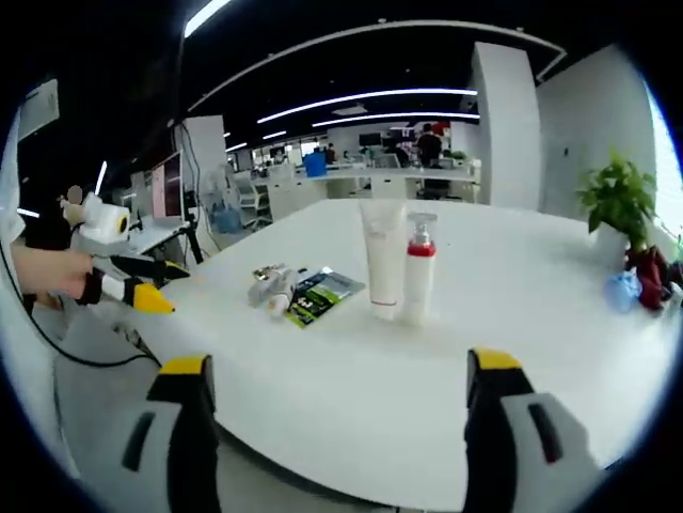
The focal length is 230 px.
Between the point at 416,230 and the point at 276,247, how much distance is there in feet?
1.66

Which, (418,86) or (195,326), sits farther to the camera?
(418,86)

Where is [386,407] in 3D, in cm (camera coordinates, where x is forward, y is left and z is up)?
(20.3, -5.2, -17.0)

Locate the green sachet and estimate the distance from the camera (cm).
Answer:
[314, 295], 41.9 cm

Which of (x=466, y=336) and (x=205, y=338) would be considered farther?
(x=205, y=338)

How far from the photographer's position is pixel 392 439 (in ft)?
0.54

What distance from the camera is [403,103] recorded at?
460.2cm

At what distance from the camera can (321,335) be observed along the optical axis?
326mm

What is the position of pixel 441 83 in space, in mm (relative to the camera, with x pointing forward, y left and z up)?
(3247, -2097, 3528)

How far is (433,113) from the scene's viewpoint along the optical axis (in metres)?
4.49

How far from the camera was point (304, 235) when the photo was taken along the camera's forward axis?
0.75 m

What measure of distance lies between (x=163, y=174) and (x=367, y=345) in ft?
2.83

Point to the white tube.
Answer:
(381, 257)

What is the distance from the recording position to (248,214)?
11.533 feet

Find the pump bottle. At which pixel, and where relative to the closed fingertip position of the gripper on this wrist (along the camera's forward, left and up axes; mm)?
(416, 268), offset (152, -89, 37)

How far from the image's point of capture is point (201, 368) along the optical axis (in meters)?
0.08

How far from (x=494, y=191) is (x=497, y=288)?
7.912 feet

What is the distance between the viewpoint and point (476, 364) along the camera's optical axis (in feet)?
0.26

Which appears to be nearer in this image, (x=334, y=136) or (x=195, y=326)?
(x=195, y=326)

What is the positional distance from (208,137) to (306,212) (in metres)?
4.38
